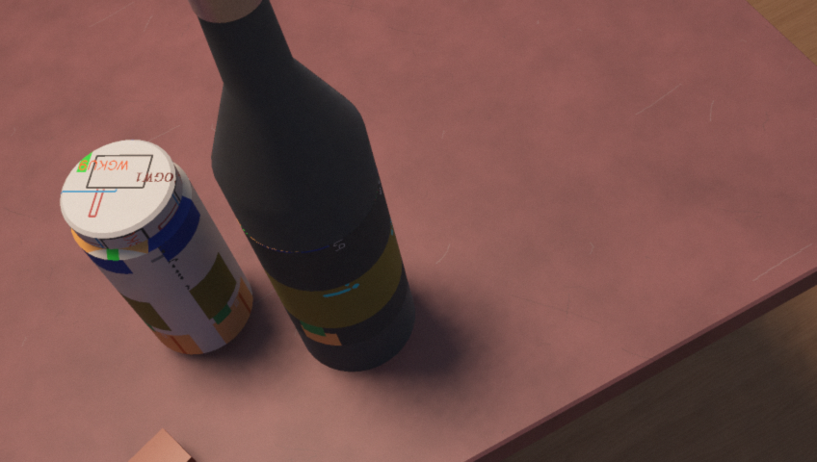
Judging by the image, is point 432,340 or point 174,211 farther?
point 432,340

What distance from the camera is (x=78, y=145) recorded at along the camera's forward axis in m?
0.706

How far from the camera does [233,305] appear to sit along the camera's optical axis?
576 millimetres

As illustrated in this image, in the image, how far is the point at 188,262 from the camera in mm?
515

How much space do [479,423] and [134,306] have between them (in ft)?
0.710

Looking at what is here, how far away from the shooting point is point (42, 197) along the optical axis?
2.244ft

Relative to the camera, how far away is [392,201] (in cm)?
64.1

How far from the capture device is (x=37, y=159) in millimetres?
705

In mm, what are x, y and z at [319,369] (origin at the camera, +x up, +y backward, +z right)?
(-87, -581, -56)

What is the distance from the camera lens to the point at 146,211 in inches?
18.81

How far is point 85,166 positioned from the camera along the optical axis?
0.499 metres

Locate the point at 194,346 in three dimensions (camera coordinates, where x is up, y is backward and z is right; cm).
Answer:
(-7.3, -58.2, -13.6)

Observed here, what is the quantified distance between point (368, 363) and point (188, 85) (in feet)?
0.956

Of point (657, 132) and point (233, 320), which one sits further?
point (657, 132)

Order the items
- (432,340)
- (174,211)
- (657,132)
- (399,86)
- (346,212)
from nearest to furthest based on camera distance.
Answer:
(346,212)
(174,211)
(432,340)
(657,132)
(399,86)

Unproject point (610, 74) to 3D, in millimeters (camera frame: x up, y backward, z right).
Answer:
(115, -675, 148)

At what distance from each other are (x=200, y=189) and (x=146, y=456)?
209 millimetres

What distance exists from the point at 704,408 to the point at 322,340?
0.763 metres

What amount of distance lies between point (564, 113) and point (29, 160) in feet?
1.331

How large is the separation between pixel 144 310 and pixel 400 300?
0.150 meters

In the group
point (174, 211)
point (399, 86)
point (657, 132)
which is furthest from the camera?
point (399, 86)

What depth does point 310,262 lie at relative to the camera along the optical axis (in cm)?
45.9
